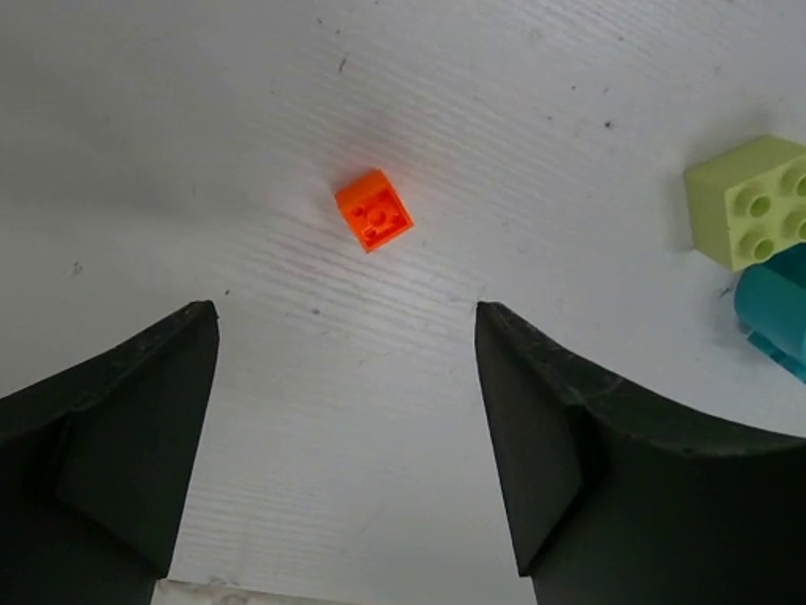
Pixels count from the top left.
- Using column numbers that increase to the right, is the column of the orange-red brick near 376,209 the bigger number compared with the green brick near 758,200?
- No
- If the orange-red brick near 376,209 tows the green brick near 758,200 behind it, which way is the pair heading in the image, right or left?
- Left
